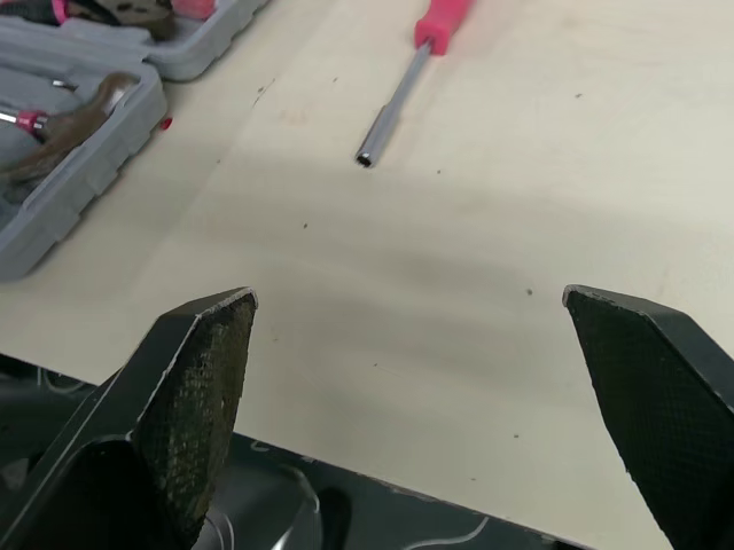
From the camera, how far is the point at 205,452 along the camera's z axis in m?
0.070

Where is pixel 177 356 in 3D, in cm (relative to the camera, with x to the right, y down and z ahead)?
(-2.7, 1.2, 6.4)

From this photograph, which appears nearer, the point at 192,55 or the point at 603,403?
the point at 603,403

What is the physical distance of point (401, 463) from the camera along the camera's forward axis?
0.474 ft

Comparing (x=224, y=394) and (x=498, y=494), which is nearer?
(x=224, y=394)

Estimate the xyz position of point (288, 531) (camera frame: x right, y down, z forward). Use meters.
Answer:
(-0.060, 0.195, 0.333)

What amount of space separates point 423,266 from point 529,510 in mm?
93

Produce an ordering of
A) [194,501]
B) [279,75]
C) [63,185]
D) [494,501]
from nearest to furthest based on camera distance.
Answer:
1. [194,501]
2. [494,501]
3. [63,185]
4. [279,75]

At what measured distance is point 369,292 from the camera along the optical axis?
178 mm

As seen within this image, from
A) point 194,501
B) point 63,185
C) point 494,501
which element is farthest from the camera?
point 63,185

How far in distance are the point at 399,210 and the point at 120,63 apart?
155 mm

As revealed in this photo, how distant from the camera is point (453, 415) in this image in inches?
5.95

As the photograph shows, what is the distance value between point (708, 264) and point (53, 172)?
0.268 meters

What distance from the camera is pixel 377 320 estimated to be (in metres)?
0.172

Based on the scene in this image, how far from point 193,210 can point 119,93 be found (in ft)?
0.229

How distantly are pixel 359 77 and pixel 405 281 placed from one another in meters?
0.127

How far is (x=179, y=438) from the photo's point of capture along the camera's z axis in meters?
0.063

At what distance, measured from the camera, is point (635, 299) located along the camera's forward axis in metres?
0.086

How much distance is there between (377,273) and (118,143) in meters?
0.133

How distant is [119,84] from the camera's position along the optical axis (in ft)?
0.694

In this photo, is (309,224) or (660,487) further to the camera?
(309,224)

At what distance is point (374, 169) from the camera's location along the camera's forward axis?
21.2 centimetres

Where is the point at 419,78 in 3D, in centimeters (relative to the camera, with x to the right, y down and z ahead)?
(2.7, -10.2, 24.0)
